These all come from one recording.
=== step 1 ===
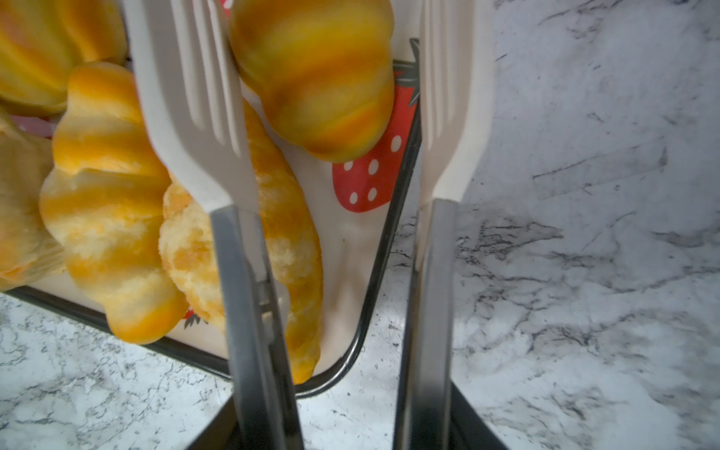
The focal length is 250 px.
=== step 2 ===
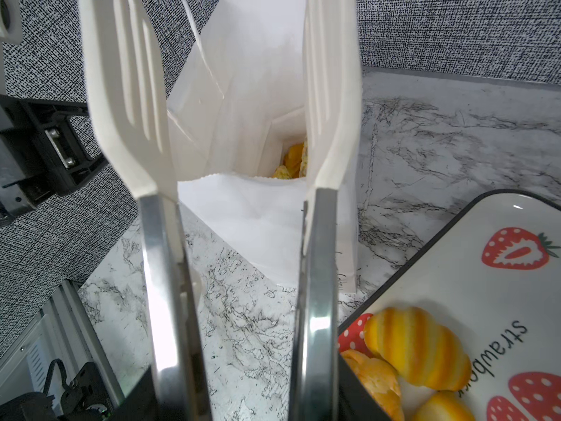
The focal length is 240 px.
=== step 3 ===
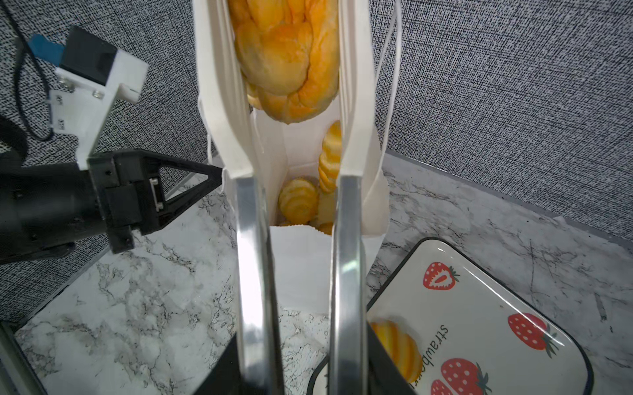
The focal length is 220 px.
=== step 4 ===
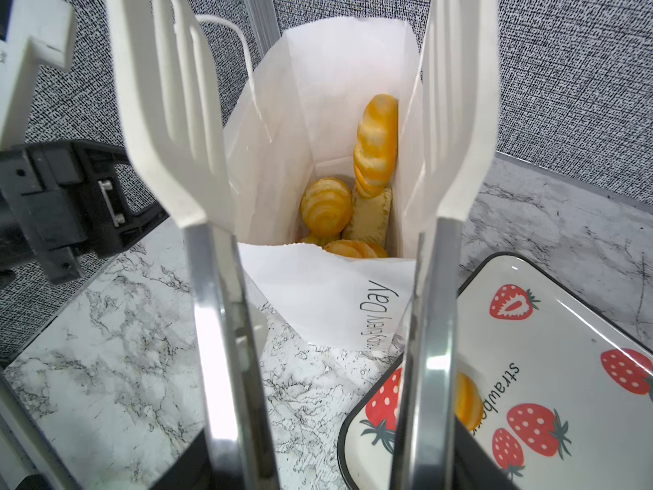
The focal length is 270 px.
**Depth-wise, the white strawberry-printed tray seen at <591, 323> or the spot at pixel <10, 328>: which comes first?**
white strawberry-printed tray seen at <591, 323>

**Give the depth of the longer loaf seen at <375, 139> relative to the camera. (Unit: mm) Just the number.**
281

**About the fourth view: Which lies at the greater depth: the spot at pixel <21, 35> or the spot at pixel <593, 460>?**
spot at pixel <593, 460>

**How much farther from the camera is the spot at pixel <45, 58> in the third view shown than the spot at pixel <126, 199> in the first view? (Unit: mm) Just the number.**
40

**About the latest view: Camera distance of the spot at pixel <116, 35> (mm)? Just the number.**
58

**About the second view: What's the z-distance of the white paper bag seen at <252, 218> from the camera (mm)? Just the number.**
164

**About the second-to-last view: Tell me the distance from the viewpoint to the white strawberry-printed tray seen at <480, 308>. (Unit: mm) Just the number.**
369

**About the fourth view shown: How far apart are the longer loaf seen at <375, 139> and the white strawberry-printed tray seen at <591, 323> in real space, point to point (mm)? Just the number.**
360

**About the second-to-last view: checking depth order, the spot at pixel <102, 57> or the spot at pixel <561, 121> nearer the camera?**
spot at pixel <102, 57>

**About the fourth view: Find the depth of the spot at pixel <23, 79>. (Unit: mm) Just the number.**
144

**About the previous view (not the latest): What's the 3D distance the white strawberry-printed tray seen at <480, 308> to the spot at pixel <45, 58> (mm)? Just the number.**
586

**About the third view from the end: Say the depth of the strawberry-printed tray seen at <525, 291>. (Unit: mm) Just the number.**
290

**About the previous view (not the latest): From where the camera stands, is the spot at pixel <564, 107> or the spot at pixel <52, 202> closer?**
spot at pixel <52, 202>

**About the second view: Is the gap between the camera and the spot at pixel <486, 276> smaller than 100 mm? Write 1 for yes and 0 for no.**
0

